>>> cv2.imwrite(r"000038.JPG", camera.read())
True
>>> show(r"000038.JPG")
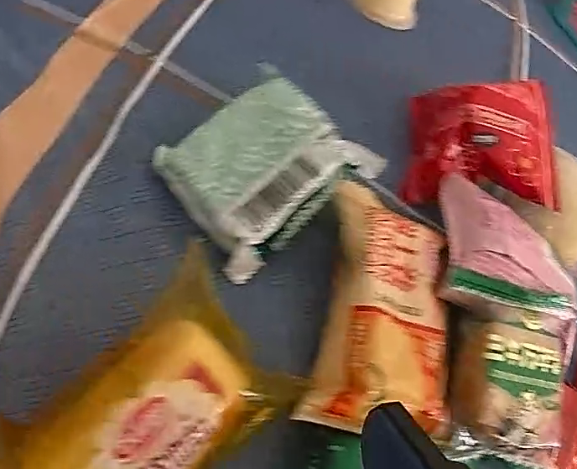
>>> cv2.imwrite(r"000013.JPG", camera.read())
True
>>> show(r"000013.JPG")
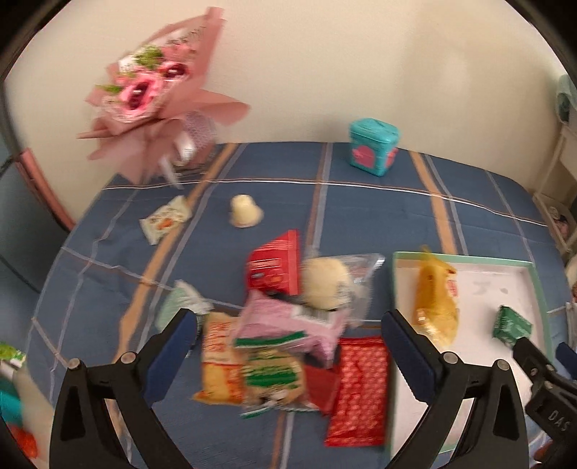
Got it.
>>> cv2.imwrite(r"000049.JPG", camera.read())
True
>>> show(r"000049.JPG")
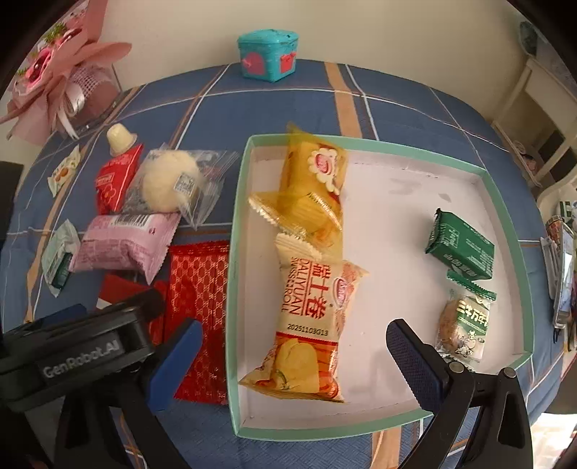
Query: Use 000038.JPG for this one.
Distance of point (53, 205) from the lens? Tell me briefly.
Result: Maybe 18.5 centimetres.
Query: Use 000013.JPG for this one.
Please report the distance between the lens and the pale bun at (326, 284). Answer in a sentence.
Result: It's roughly 21.2 centimetres from the lens.
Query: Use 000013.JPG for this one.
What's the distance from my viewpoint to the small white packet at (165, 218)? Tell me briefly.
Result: 32.7 centimetres from the camera.
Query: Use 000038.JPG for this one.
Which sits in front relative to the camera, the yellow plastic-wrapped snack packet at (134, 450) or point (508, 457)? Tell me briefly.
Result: The yellow plastic-wrapped snack packet at (134, 450), I think.
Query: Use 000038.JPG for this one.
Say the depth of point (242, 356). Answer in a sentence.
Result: It's 15.9 centimetres away.
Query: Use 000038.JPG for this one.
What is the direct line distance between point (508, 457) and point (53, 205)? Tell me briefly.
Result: Close to 21.0 centimetres.
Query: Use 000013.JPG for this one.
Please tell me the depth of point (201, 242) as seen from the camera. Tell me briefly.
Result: Looks like 31.0 centimetres.
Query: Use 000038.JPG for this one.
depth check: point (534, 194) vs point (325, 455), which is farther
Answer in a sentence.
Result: The more distant is point (534, 194).
